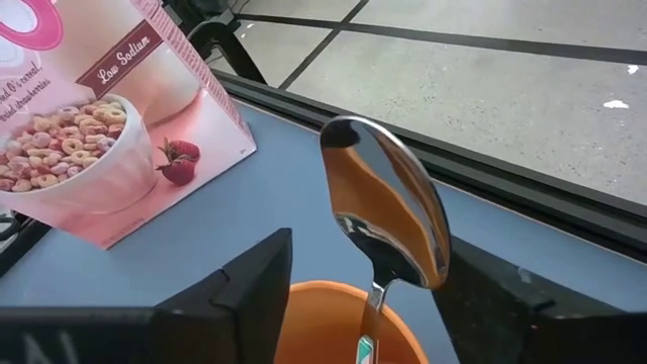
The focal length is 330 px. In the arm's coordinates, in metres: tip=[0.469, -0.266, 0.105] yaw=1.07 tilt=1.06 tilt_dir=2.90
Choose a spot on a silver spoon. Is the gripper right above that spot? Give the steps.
Silver spoon: pixel (385, 201)
Spot straight below the gripper: (420, 320)
Error right in the picture ~ 0.018 m (as if seen from straight overhead; perspective puts the point's pixel left of the landing spot)
Error up in the picture ~ -0.010 m (as if seen from straight overhead; perspective puts the point's pixel above the landing spot)
Picture right, in the arm's axes = (cos(yaw), sin(yaw)) = (cos(1.07), sin(1.07)) = (0.480, 0.877)
Picture up, in the arm's axes = (-sin(yaw), cos(yaw)) = (-0.877, 0.480)
Move = error right * picture right + error up * picture up = 0.018 * (0.480, 0.877) + (-0.010) * (-0.877, 0.480) = (0.017, 0.011) m
Target = tip + move = (0.469, -0.266) + (0.017, 0.011) = (0.486, -0.255) m
Length of the move = sqrt(0.017**2 + 0.011**2) = 0.02025 m
Lined up (within 0.02 m)? 0.02025 >= 0.02, so no
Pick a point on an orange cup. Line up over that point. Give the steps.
Orange cup: pixel (321, 322)
Spot straight below the gripper: (420, 320)
Error right in the picture ~ -0.027 m
Error up in the picture ~ -0.018 m
Picture right, in the arm's axes = (cos(yaw), sin(yaw)) = (cos(1.07), sin(1.07)) = (0.480, 0.877)
Picture up, in the arm's axes = (-sin(yaw), cos(yaw)) = (-0.877, 0.480)
Move = error right * picture right + error up * picture up = -0.027 * (0.480, 0.877) + (-0.018) * (-0.877, 0.480) = (0.003, -0.032) m
Target = tip + move = (0.469, -0.266) + (0.003, -0.032) = (0.472, -0.298) m
Length of the move = sqrt(0.003**2 + (-0.032)**2) = 0.032 m
Lined up before the move (within 0.02 m)? 0.032 >= 0.02, so no
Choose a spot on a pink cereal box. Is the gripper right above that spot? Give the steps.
Pink cereal box: pixel (124, 130)
Spot straight below the gripper: (420, 320)
Error right in the picture ~ -0.189 m
Error up in the picture ~ 0.136 m
Picture right, in the arm's axes = (cos(yaw), sin(yaw)) = (cos(1.07), sin(1.07)) = (0.480, 0.877)
Picture up, in the arm's axes = (-sin(yaw), cos(yaw)) = (-0.877, 0.480)
Move = error right * picture right + error up * picture up = -0.189 * (0.480, 0.877) + 0.136 * (-0.877, 0.480) = (-0.210, -0.100) m
Target = tip + move = (0.469, -0.266) + (-0.210, -0.100) = (0.259, -0.366) m
Length of the move = sqrt((-0.210)**2 + (-0.100)**2) = 0.233 m
Lined up (within 0.02 m)? 0.233 >= 0.02, so no
